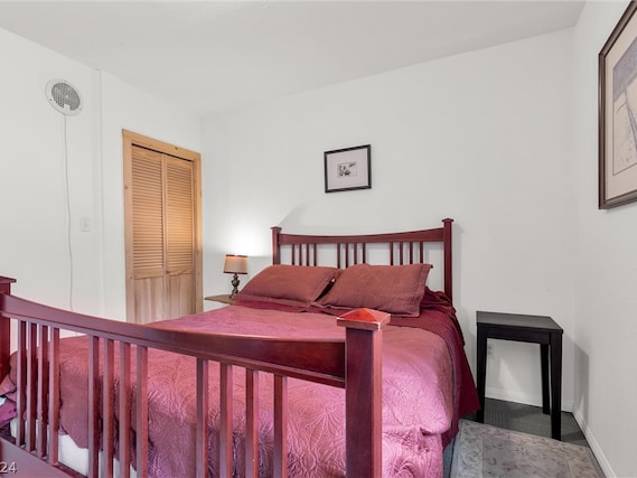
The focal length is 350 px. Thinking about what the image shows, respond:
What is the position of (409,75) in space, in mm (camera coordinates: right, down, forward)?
(697, -1266, 2726)

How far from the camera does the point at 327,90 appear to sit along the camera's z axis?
3.04 meters

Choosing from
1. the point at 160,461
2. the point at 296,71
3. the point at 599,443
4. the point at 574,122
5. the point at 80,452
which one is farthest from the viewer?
the point at 296,71

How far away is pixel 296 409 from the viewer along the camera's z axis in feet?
3.06

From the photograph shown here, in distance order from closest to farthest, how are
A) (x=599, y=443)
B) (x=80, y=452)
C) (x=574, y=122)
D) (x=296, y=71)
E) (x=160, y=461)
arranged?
(x=160, y=461), (x=80, y=452), (x=599, y=443), (x=574, y=122), (x=296, y=71)

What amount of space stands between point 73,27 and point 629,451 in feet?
12.0

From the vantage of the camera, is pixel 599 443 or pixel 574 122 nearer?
pixel 599 443

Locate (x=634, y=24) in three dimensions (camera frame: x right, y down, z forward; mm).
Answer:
(1236, -844, 1416)

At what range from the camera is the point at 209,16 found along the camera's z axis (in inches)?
81.0

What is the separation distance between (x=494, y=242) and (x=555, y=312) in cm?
57

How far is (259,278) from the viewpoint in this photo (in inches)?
106

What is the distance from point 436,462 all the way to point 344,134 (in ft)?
8.08

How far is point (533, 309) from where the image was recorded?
236cm

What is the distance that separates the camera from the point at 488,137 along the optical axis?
8.14 feet

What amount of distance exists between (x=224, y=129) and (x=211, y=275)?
154cm

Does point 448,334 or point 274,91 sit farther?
point 274,91

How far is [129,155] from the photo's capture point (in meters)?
2.92

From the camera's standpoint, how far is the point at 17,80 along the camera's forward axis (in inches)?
88.3

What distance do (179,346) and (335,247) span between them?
2120 millimetres

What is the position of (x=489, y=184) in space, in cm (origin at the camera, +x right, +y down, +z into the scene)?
(119, -38, 248)

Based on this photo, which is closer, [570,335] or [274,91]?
[570,335]

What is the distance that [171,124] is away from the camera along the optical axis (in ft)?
11.0

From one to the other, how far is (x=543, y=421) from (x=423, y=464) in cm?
165
